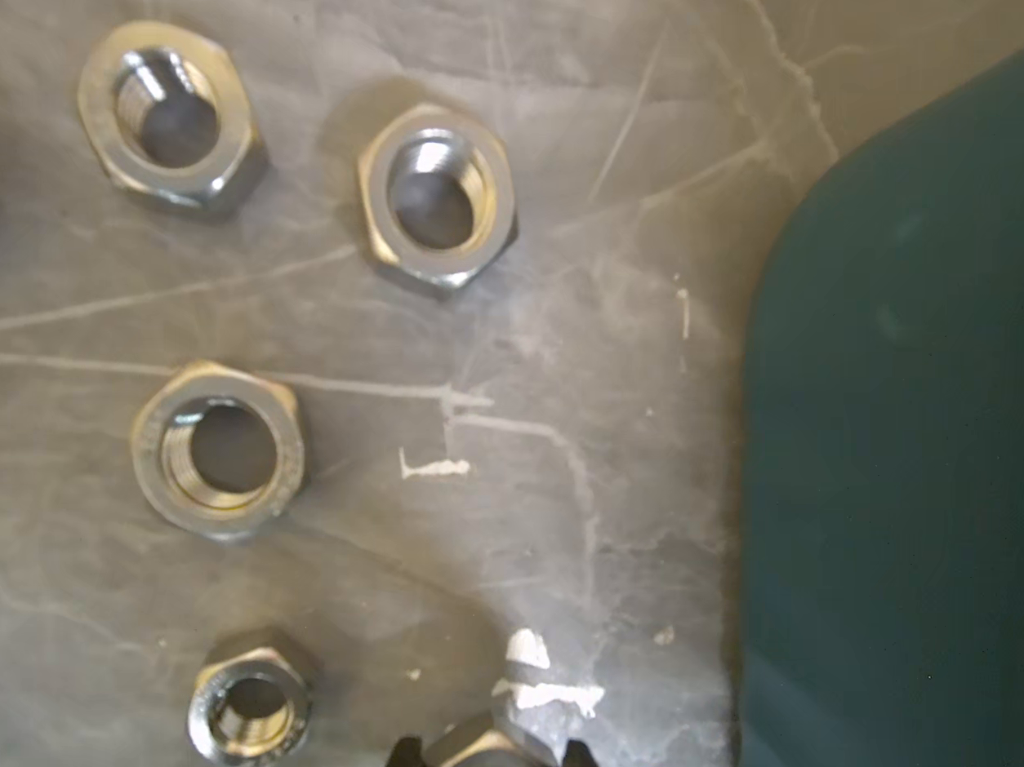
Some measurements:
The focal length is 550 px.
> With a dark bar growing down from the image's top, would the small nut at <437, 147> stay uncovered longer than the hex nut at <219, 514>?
no
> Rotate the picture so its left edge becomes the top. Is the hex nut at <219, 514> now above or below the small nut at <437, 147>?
above
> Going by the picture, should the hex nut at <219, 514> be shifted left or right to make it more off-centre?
left
